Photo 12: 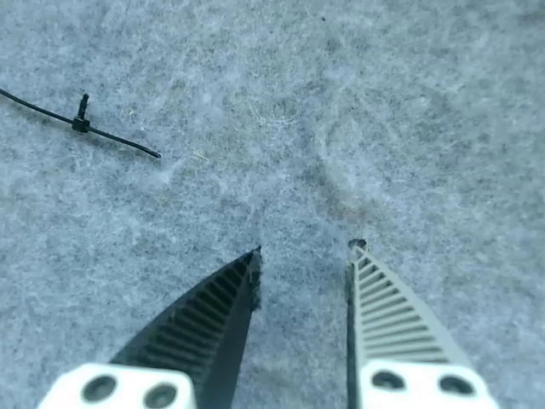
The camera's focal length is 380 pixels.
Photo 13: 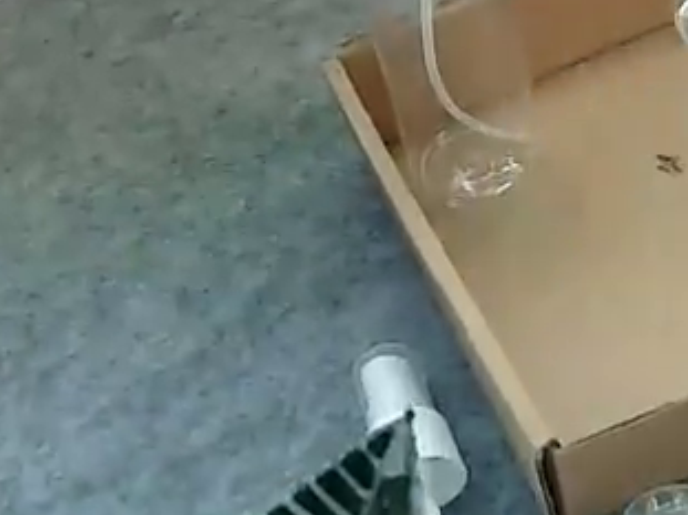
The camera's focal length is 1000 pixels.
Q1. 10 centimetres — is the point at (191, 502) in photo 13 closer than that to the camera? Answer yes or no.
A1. No

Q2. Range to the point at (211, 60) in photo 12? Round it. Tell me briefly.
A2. Around 16 centimetres.

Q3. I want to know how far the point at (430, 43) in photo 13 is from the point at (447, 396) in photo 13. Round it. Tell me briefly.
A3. Looks like 9 centimetres.

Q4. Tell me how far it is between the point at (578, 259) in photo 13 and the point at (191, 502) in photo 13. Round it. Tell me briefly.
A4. Somewhere around 13 centimetres.

